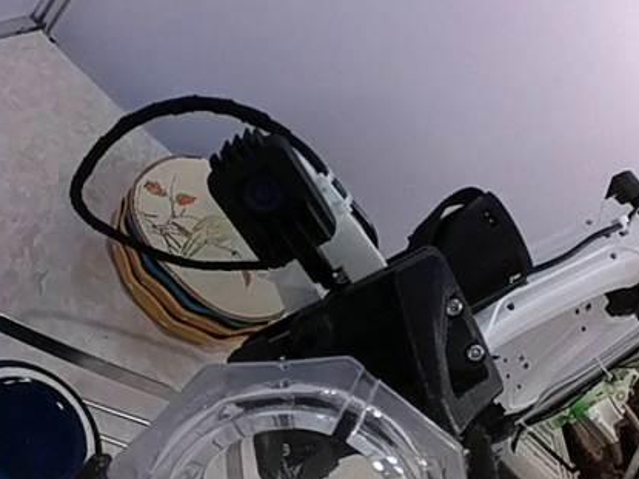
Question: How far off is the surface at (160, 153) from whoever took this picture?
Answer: 66.9 centimeters.

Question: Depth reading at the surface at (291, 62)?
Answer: 68.1 centimeters.

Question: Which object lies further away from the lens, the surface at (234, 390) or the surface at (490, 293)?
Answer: The surface at (490, 293).

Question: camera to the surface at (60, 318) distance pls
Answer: 39.9 centimeters.

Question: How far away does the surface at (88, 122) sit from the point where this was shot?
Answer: 59.1 centimeters.

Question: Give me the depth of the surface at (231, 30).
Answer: 67.0 centimeters.

